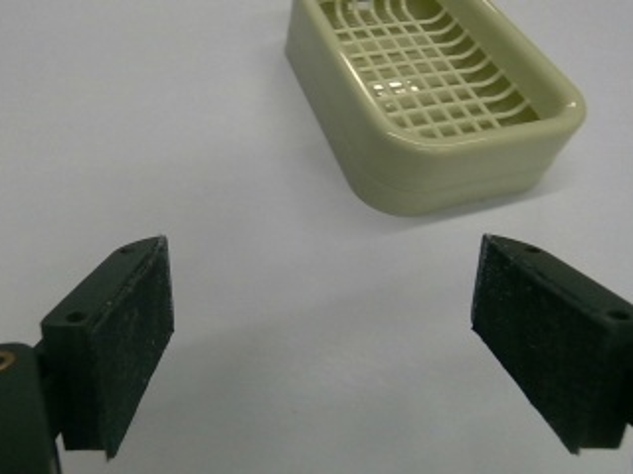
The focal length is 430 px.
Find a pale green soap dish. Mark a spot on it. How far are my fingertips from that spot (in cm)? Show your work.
Where the fingertips would meet: pixel (315, 265), depth ~ 11.4 cm
Pale green soap dish: pixel (450, 109), depth ~ 17.3 cm
Ahead = object depth - fingertip depth = 17.3 - 11.4 = 5.9 cm
Right of the fingertips ~ 6.0 cm
Down from the fingertips ~ -5.9 cm
Straight-line distance = sqrt(ahead**2 + right**2 + down**2) = sqrt(5.9**2 + 6.0**2 + (-5.9)**2) = 10.3 cm
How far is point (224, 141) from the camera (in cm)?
17.7
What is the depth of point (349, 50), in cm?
19.5
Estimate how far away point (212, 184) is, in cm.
16.4
